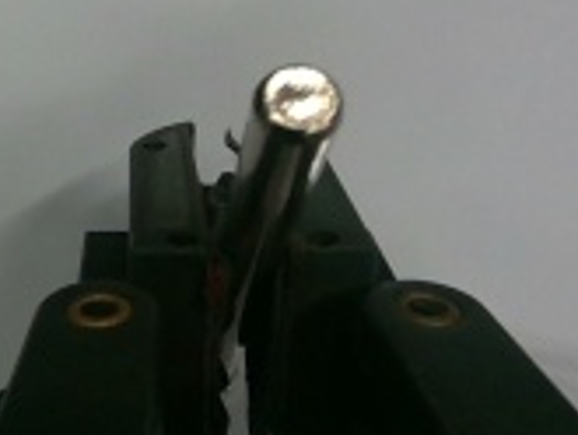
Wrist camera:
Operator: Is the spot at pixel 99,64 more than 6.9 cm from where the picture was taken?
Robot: yep
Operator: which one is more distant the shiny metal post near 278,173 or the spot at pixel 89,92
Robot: spot at pixel 89,92
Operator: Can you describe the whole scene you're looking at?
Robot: A smooth, shiny metal rod sticks up between the dark jaws of my gripper, with its round end catching the light. Two dark gripper parts with brass-coloured rings sit in the lower corners. The background is a plain, pale grey surface with a soft shadow on the left.
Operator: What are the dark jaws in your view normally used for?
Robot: They are normally used for gripping and holding objects.
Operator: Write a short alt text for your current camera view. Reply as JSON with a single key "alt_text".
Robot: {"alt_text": "A shiny metal cylinder between dark gripper jaws against a plain pale grey background."}
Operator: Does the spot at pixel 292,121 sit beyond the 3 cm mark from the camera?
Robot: yep
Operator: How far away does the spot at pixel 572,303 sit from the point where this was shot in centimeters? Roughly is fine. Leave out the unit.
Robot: 13
